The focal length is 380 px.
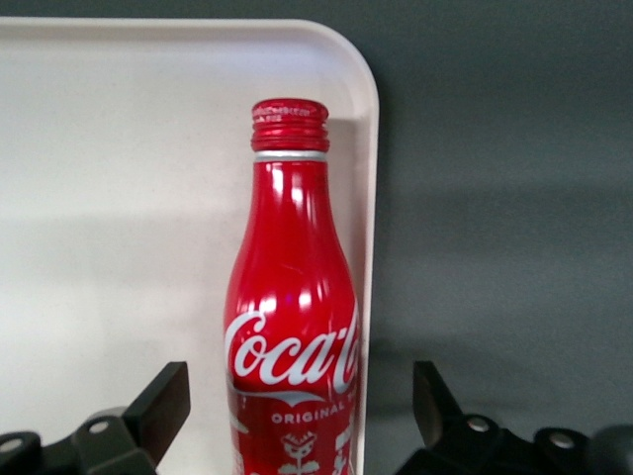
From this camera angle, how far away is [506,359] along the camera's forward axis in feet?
0.597

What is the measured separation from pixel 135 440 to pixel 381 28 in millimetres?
175

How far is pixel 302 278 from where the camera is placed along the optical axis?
0.133 meters

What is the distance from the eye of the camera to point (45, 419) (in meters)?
0.193

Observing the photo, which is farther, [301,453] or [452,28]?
[452,28]

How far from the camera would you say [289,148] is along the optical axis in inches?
5.24

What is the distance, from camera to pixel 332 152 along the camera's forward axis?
0.556 feet

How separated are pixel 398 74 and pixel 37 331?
0.211 m

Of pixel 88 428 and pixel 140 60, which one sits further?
pixel 140 60

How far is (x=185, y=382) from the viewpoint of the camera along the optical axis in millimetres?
137

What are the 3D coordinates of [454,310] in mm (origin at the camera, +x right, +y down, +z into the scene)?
(63, 34, 179)

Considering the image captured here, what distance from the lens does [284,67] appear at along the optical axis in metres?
0.164

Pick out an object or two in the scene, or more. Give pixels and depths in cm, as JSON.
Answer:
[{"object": "coke bottle", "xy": [292, 317], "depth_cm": 13.1}]

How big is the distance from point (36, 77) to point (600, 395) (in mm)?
302

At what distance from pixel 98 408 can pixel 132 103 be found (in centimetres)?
15.1

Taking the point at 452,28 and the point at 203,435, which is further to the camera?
the point at 203,435

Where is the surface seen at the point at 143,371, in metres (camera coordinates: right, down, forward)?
(-0.088, 0.066, 0.187)

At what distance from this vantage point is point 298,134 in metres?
0.132
